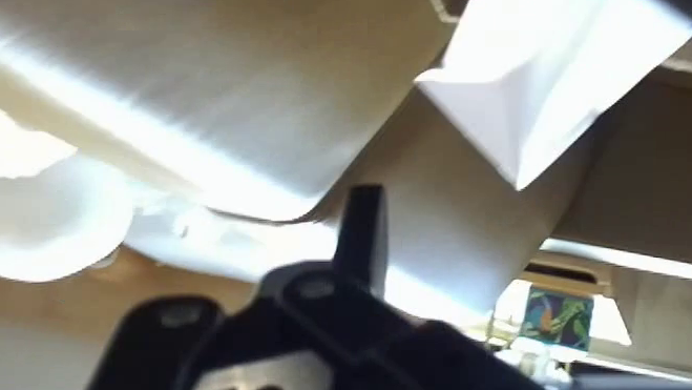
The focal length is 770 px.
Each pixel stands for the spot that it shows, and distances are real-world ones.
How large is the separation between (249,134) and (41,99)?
0.409 feet

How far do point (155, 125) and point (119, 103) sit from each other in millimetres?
32

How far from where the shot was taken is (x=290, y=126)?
0.52 metres

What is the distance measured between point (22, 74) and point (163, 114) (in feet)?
0.26

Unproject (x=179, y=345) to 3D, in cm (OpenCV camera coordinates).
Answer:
(-2.2, 2.0, 10.7)

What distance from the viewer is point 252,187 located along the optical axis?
549mm

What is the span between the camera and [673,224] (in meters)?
1.02

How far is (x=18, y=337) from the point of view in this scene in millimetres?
2273

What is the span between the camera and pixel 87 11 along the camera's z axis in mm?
372

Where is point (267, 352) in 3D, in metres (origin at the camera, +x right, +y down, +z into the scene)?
(-0.011, 0.023, 0.115)

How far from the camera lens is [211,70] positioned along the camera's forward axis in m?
0.44

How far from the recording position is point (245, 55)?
44.6 cm

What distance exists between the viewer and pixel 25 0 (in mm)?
353

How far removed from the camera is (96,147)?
510mm

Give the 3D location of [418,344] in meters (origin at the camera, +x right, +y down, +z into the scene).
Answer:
(0.009, 0.018, 0.097)

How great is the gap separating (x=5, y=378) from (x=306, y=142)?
6.552 ft

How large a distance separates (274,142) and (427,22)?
13.1cm

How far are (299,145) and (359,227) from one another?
406mm
